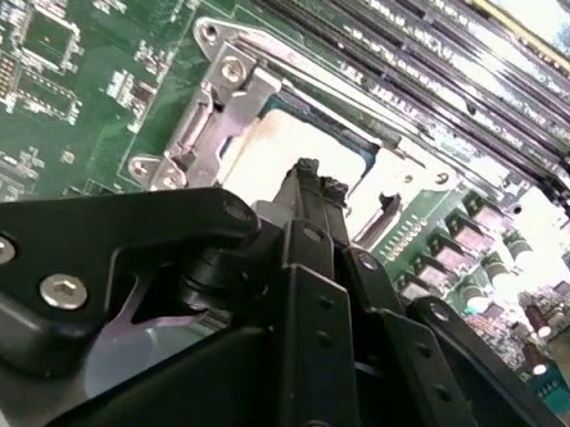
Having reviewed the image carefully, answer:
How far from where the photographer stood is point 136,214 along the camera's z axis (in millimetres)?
94

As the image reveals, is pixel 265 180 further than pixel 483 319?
No

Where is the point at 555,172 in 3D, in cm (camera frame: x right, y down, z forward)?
(9.3, -1.4, 17.8)

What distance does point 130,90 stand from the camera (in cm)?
17.4

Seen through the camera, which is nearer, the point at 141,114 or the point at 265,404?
the point at 265,404

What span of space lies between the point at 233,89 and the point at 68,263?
0.105 m

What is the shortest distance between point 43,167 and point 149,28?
69 millimetres

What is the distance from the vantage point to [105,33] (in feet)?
0.541

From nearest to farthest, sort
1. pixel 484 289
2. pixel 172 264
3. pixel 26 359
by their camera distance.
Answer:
pixel 26 359 < pixel 172 264 < pixel 484 289

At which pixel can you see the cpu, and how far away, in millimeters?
[268, 150], 174 millimeters

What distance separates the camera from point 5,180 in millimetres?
194

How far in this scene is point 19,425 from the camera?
0.203ft

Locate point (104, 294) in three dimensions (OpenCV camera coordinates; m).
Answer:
(-0.027, 0.012, 0.074)

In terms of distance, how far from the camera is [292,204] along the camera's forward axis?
0.142m

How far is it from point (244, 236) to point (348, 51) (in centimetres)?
8.2

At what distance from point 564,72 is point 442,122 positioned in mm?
39

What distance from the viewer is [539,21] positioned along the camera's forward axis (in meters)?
0.155

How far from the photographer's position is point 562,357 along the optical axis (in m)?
0.211

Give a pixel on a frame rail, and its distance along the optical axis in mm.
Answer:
(197, 132), 174 mm
